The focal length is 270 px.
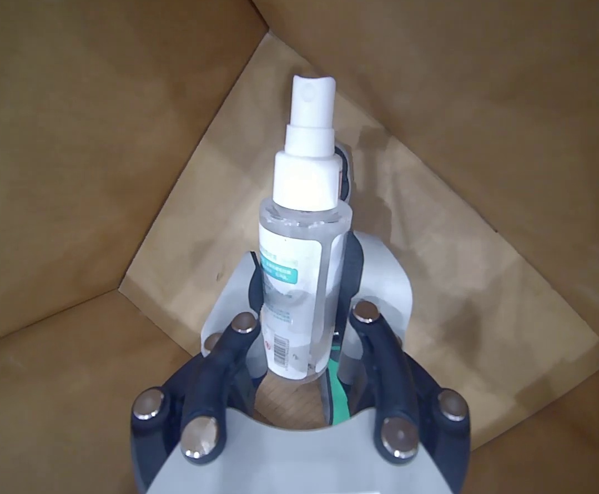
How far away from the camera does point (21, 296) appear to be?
143 mm

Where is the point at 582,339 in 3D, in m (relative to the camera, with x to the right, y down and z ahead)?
(0.168, 0.056, 0.141)

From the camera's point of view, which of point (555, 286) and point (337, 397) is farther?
point (337, 397)

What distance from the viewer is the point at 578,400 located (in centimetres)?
14.5

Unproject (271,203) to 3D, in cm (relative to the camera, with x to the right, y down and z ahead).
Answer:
(-1.0, -1.5, 10.1)

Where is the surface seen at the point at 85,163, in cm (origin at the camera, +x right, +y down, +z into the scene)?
(-9.4, -3.6, 11.8)

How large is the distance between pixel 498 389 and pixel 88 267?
27.4 centimetres

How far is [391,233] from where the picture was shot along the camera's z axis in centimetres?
15.7

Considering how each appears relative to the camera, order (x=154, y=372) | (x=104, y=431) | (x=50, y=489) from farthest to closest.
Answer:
(x=154, y=372) > (x=104, y=431) > (x=50, y=489)

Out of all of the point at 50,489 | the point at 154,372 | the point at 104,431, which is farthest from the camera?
the point at 154,372

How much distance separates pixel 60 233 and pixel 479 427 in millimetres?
278

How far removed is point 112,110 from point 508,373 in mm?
255

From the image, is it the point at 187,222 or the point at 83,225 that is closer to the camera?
the point at 83,225

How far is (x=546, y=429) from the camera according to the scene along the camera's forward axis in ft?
0.492

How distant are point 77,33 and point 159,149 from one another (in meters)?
0.073

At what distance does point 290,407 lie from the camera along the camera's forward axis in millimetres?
212

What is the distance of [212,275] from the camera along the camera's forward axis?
0.651 feet

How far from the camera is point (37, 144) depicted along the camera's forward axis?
0.096 meters

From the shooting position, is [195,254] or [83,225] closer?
[83,225]

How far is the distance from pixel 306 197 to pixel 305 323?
0.167 ft

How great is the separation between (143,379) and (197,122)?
170 millimetres

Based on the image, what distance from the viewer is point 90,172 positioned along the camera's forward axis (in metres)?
0.125

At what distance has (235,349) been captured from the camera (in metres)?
0.081
